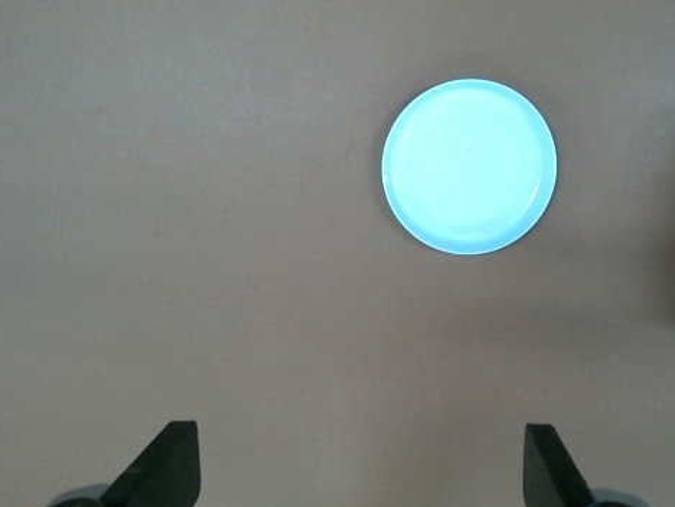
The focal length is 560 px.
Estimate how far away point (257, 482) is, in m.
0.680
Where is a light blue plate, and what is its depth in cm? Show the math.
Pixel: (468, 162)
Opposite edges: (469, 79), (469, 253)
Apparent span = 253 - 79 = 174 px
Real span: about 18.5 cm
Distance = focal length * real span / apparent span = 560 * 18.5 / 174 = 59.5 cm
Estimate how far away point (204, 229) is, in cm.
62.9
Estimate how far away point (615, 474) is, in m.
0.662
